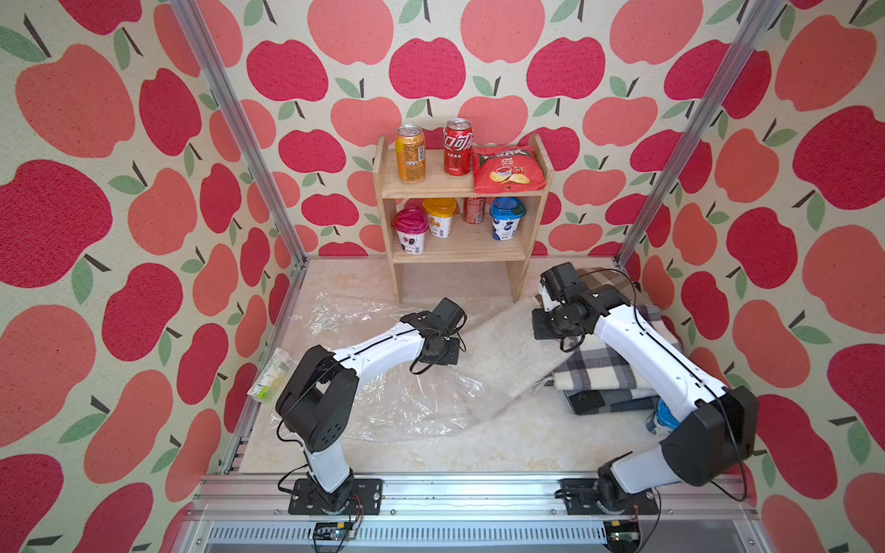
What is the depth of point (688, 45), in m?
0.777
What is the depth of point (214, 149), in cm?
81.4
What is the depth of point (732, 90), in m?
0.803
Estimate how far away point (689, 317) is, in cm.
92.8
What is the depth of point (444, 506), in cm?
74.9
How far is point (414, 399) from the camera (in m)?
0.873
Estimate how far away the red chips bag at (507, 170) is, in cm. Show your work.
Opposite edges: (472, 170), (542, 170)
Physical size ≈ 16.0 cm
Size in pixels = 542 − 472 = 70 px
Focal length ≈ 340 px
Distance from the camera = focal length × physical size ÷ size in pixels = 340 × 16.0 ÷ 70 = 77.7 cm
